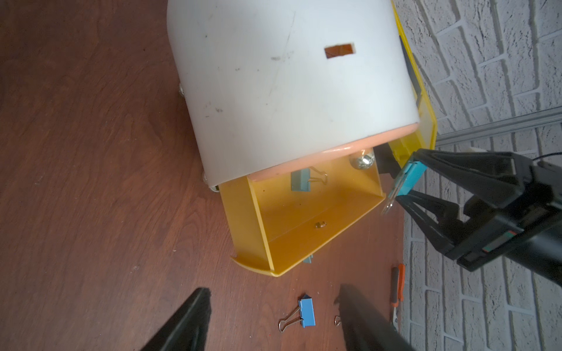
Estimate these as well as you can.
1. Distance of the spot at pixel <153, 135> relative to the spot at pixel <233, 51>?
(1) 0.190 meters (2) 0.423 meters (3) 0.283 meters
1
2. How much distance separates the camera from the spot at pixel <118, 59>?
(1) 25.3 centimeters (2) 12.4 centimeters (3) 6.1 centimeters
1
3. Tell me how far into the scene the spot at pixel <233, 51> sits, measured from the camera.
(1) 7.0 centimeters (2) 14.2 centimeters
2
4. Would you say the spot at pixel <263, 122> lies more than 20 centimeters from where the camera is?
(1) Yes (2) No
2
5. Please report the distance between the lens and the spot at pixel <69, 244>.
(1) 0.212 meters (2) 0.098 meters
1
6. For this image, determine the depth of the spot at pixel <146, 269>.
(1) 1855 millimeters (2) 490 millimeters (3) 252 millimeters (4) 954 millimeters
3
